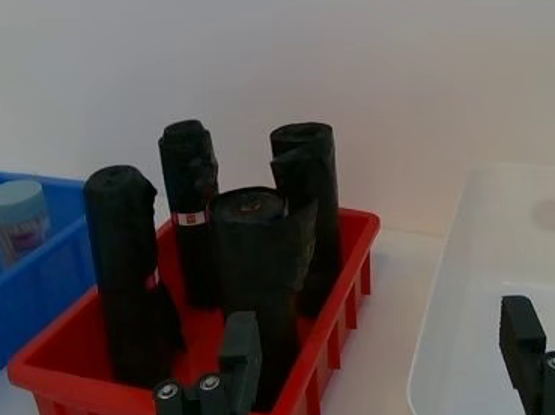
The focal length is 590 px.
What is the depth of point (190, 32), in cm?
61.2
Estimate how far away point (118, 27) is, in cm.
63.4
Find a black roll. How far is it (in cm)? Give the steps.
Position in the image: (143, 325)
Endpoints: (98, 282), (157, 272)
Apparent size = √((157 - 98)² + (282 - 272)²) = 60 px
Physical size ≈ 3.7 cm
Depth = focal length · physical size / apparent size = 590 · 3.7 / 60 = 36.4 cm
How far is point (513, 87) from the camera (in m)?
0.535
